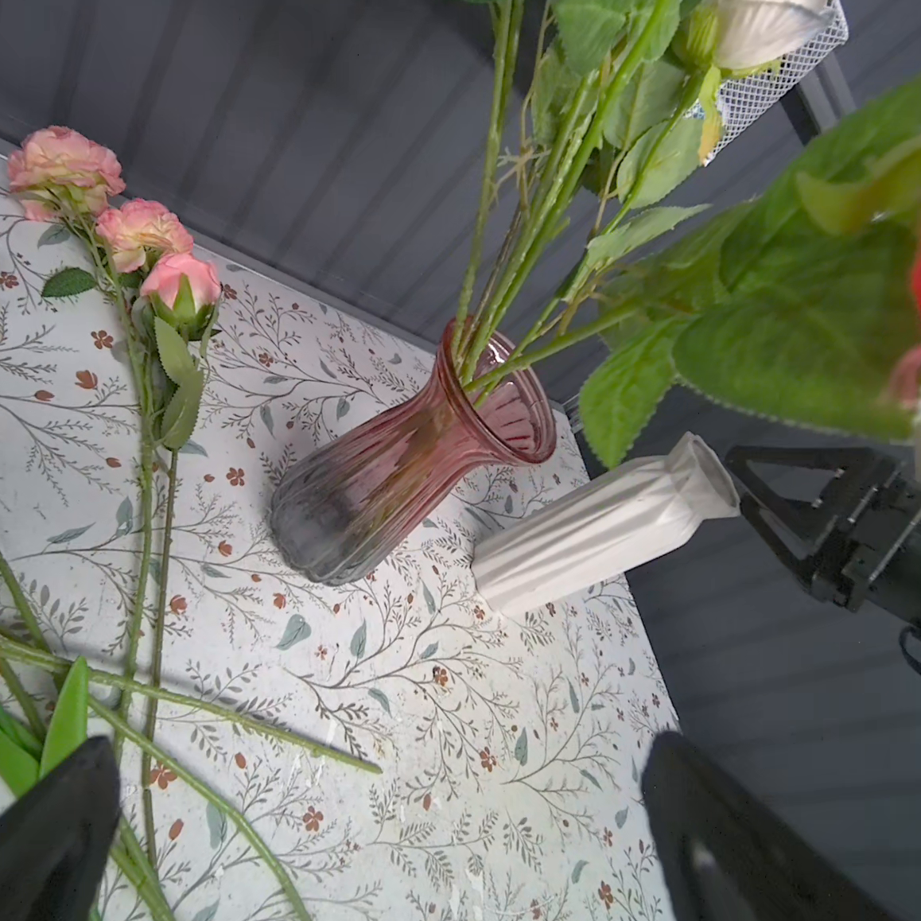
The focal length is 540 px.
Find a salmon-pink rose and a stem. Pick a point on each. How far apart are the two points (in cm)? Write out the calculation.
Salmon-pink rose: at (139, 227), depth ≈ 42.6 cm
Stem: at (102, 710), depth ≈ 30.4 cm
Difference across the image ≈ 30.8 cm
Depth difference = 42.6 − 30.4 = 12.2 cm
Straight-line distance = √(difference across the image² + depth difference²) = √(30.8² + 12.2²) = 33.1 cm
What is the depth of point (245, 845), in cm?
32.2
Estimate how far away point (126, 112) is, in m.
0.467
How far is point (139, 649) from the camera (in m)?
0.335
